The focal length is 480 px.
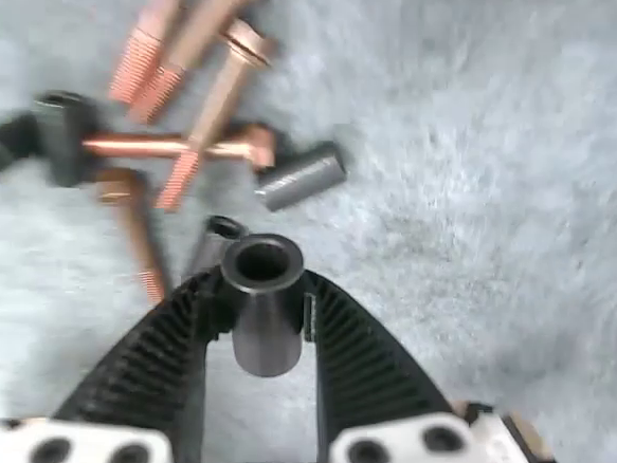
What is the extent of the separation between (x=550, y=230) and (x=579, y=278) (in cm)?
3.2

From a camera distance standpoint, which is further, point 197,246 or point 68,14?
point 197,246

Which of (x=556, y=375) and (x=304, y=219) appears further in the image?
(x=556, y=375)

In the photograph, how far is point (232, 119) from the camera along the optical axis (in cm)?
18.2

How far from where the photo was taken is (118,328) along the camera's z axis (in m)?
0.23

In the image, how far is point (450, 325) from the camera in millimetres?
236

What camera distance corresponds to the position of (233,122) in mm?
182

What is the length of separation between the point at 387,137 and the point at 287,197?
0.05m

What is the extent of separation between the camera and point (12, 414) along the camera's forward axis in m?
0.27

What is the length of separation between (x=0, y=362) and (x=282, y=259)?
196 mm

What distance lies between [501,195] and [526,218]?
0.68 inches

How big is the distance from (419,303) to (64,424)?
176 millimetres

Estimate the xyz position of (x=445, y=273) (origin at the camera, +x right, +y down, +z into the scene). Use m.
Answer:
(0.062, 0.019, 0.220)

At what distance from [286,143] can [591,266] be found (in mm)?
149

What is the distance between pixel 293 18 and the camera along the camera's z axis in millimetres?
163

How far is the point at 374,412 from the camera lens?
87 mm

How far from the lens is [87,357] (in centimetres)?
24.3

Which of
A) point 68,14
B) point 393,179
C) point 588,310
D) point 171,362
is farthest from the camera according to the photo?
point 588,310

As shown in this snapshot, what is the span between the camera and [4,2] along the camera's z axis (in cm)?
15.3

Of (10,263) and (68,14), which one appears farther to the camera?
(10,263)

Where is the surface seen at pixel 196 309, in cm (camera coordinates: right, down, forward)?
(-2.6, 1.8, 11.2)

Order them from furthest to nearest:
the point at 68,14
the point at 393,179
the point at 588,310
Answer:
the point at 588,310 > the point at 393,179 > the point at 68,14

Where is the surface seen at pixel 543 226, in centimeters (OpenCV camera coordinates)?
(10.0, -0.2, 21.0)
